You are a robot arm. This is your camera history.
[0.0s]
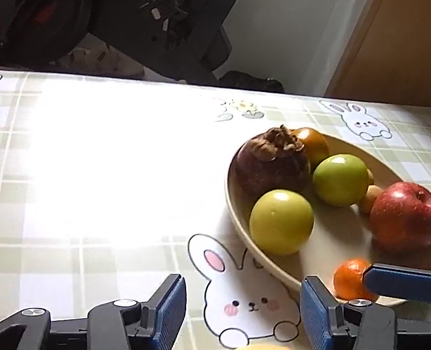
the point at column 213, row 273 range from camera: 28.9 cm
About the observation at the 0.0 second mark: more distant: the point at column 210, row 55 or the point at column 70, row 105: the point at column 210, row 55
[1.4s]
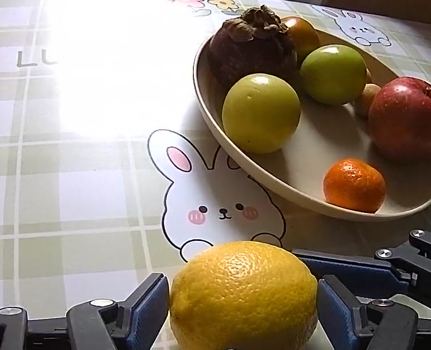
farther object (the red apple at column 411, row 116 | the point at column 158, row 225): the red apple at column 411, row 116
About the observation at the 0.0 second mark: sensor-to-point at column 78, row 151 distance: 34.5 cm
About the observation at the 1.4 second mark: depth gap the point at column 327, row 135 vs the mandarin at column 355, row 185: 6.6 cm
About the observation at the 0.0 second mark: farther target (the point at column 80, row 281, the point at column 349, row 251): the point at column 349, row 251
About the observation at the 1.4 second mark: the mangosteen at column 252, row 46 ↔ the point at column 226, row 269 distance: 16.0 cm
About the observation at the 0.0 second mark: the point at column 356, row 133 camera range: 48.1 cm
